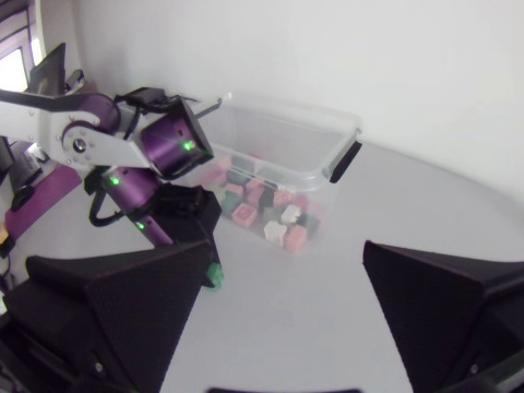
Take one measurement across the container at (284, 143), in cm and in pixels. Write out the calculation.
Physical span ≈ 22.8 cm
Edge pixels: (238, 224), (292, 103)
Span in the image = √((292 − 238)² + (224 − 103)²) = 133 px
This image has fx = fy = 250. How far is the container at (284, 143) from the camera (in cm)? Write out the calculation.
Depth = focal length × physical span ÷ span in the image = 250 × 22.8 ÷ 133 = 42.9 cm
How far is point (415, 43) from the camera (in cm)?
44.8
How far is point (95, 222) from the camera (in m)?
0.219
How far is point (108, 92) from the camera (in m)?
1.475
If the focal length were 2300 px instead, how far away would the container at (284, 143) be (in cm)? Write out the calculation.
Depth = focal length × physical span ÷ span in the image = 2300 × 22.8 ÷ 133 = 394.3 cm
